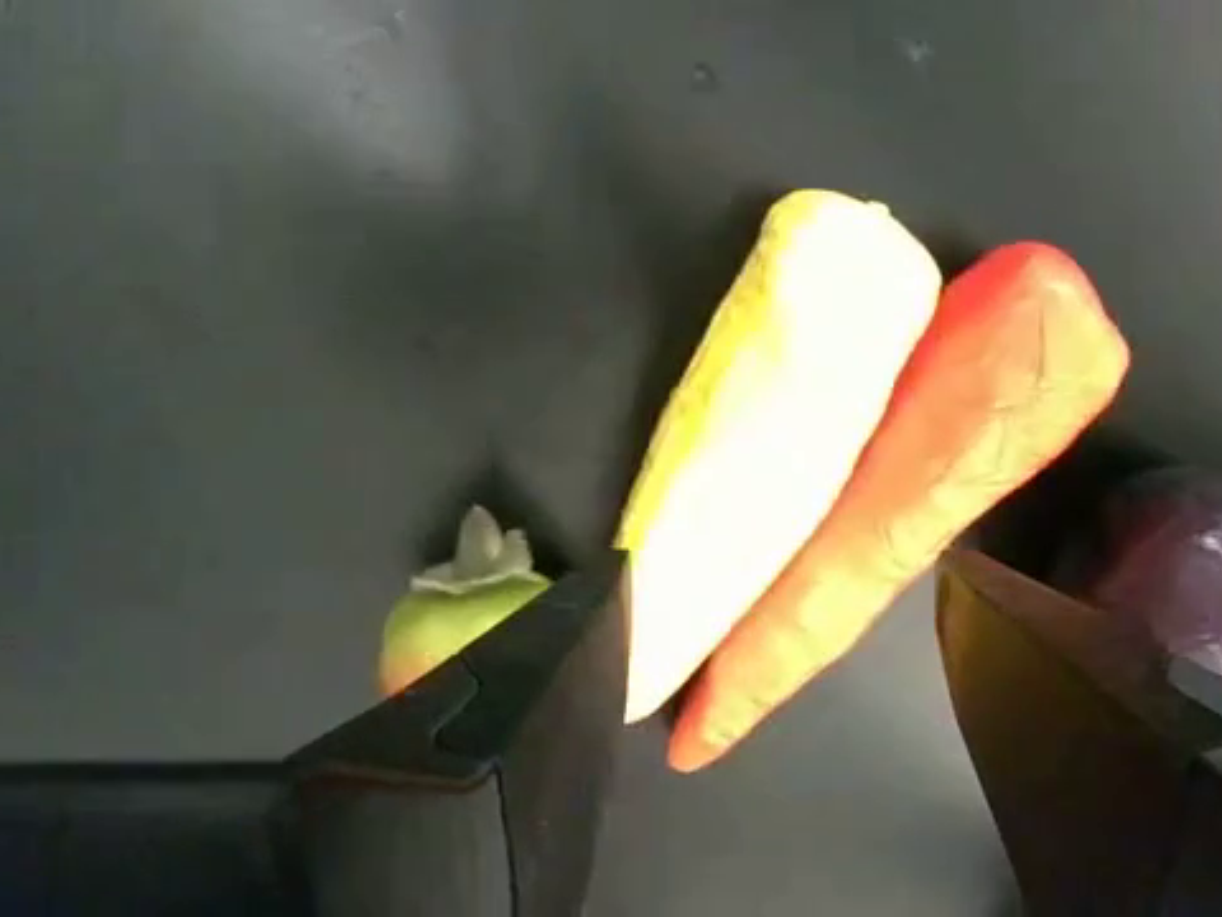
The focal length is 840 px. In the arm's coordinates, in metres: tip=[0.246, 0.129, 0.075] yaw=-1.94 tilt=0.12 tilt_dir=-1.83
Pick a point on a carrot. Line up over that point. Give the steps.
Carrot: at (922, 472)
Where the gripper would land: (748, 455)
Error right in the image: about 0.035 m
Error up in the image: about -0.006 m
Image right, in the arm's axes = (cos(yaw), sin(yaw)) = (cos(-1.94), sin(-1.94)) = (-0.361, -0.933)
Image up, in the arm's axes = (-sin(yaw), cos(yaw)) = (0.933, -0.361)
Move = error right * image right + error up * image up = 0.035 * (-0.361, -0.933) + (-0.006) * (0.933, -0.361) = (-0.018, -0.030) m
Goal = tip + move = (0.246, 0.129) + (-0.018, -0.030) = (0.228, 0.099) m
Length of the move = sqrt((-0.018)^2 + (-0.030)^2) = 0.035 m
Lined up before moving (within 0.02 m)? 0.035 >= 0.02, so no
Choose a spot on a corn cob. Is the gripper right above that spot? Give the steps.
Corn cob: at (770, 419)
Where the gripper would land: (748, 455)
Error right in the image: about 0.005 m
Error up in the image: about 0.007 m
Image right, in the arm's axes = (cos(yaw), sin(yaw)) = (cos(-1.94), sin(-1.94)) = (-0.361, -0.933)
Image up, in the arm's axes = (-sin(yaw), cos(yaw)) = (0.933, -0.361)
Move = error right * image right + error up * image up = 0.005 * (-0.361, -0.933) + 0.007 * (0.933, -0.361) = (0.005, -0.007) m
Goal = tip + move = (0.246, 0.129) + (0.005, -0.007) = (0.251, 0.122) m
Length of the move = sqrt(0.005^2 + (-0.007)^2) = 0.009 m
Lined up (within 0.02 m)? 0.009 < 0.02, so yes
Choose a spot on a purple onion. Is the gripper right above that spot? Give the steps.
Purple onion: at (1215, 582)
Where the gripper would land: (748, 455)
Error right in the image: about 0.098 m
Error up in the image: about -0.029 m
Image right, in the arm's axes = (cos(yaw), sin(yaw)) = (cos(-1.94), sin(-1.94)) = (-0.361, -0.933)
Image up, in the arm's axes = (-sin(yaw), cos(yaw)) = (0.933, -0.361)
Move = error right * image right + error up * image up = 0.098 * (-0.361, -0.933) + (-0.029) * (0.933, -0.361) = (-0.062, -0.081) m
Goal = tip + move = (0.246, 0.129) + (-0.062, -0.081) = (0.184, 0.048) m
Length of the move = sqrt((-0.062)^2 + (-0.081)^2) = 0.102 m
Lined up (within 0.02 m)? 0.102 >= 0.02, so no
